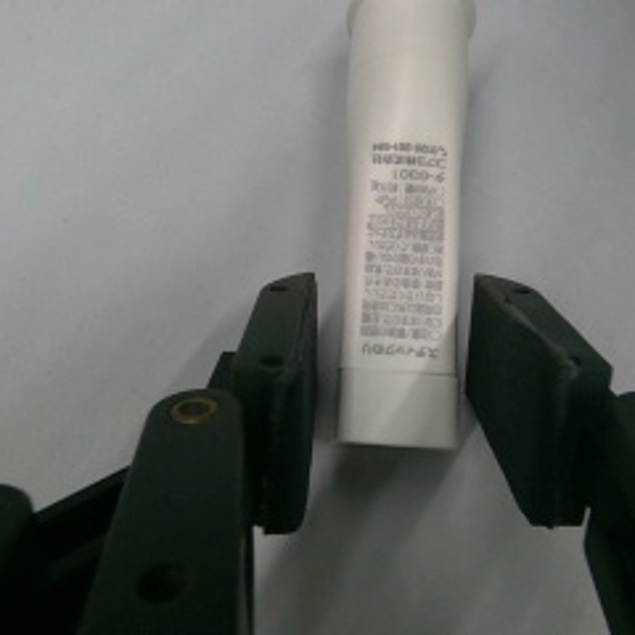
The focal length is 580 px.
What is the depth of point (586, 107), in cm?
13.4
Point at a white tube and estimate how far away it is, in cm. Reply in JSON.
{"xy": [406, 91], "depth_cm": 10.3}
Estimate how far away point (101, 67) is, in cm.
12.4
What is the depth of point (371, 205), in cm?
9.8
